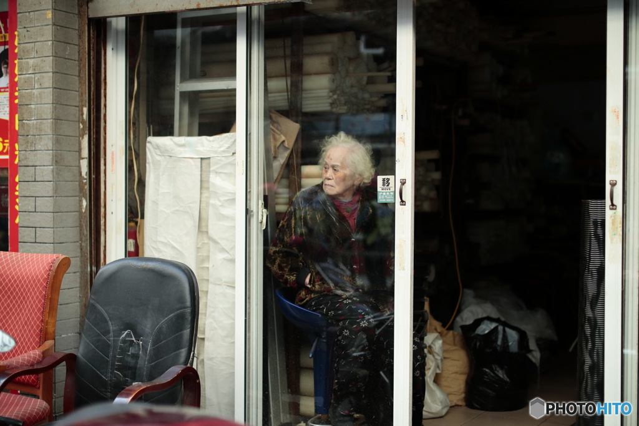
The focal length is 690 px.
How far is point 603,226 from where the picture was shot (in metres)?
3.35

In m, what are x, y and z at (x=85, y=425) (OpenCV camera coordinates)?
(-0.50, 0.46, 1.48)

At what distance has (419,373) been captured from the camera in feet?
13.6

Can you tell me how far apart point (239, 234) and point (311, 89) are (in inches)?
35.5

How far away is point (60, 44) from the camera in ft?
13.4

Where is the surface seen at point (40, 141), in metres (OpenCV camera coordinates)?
(-1.67, -0.42, 4.09)

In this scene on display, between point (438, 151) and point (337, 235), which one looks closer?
point (337, 235)

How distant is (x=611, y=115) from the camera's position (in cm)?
310

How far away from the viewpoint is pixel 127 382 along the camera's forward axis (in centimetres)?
305

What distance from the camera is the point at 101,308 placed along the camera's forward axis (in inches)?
125

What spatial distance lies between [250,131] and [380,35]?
2.93ft

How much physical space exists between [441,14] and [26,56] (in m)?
2.99

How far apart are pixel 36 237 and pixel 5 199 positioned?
479 mm

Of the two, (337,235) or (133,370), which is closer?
(133,370)

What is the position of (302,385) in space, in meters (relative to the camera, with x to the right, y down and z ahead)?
(-0.09, 0.96, 3.81)

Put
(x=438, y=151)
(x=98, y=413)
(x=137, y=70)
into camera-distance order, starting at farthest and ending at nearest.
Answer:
(x=438, y=151) → (x=137, y=70) → (x=98, y=413)

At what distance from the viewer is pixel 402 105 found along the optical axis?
3.46 meters

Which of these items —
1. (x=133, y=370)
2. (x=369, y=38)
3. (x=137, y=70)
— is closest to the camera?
(x=133, y=370)

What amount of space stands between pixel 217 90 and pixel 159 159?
0.57 metres

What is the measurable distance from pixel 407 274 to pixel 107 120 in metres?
2.13

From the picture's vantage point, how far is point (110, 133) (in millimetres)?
4266

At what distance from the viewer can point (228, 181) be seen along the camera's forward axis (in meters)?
3.96

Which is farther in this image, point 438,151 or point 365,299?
point 438,151
